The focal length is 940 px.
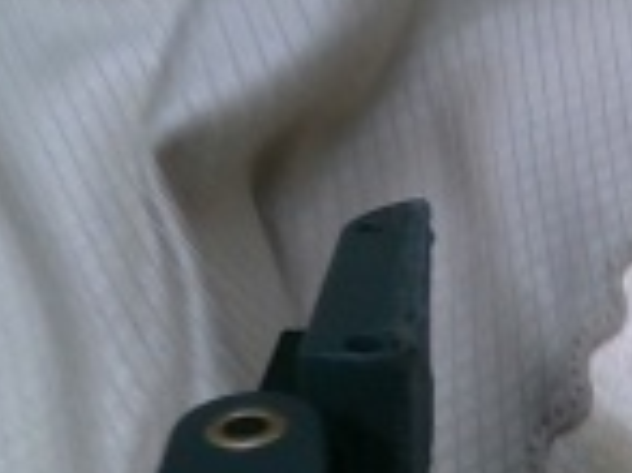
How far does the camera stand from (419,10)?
0.141 metres

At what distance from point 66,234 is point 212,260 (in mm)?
21

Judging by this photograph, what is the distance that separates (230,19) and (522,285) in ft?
0.183

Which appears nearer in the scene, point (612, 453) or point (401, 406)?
point (401, 406)

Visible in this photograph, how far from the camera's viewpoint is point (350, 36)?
0.131 meters

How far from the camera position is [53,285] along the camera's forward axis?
0.426 ft

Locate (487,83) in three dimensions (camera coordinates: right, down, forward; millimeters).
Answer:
(26, -23, 136)

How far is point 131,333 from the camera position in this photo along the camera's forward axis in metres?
0.121

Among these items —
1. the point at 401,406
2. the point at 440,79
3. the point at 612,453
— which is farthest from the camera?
the point at 440,79

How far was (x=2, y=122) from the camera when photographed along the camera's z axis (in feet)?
0.486

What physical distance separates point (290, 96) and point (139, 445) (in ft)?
0.163

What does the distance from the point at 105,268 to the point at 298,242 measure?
0.083 feet

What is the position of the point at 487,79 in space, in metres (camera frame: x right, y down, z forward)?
(0.026, -0.023, 0.137)

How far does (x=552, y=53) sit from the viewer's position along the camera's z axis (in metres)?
0.140

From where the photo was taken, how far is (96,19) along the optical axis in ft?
0.528

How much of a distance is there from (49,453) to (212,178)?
40 millimetres

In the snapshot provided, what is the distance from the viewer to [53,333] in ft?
0.426

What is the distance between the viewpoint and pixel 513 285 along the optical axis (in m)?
0.129

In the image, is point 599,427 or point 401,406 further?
point 599,427

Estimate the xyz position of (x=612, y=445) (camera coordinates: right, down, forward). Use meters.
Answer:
(0.039, 0.027, 0.117)

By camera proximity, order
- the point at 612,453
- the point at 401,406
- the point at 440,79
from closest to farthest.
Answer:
1. the point at 401,406
2. the point at 612,453
3. the point at 440,79
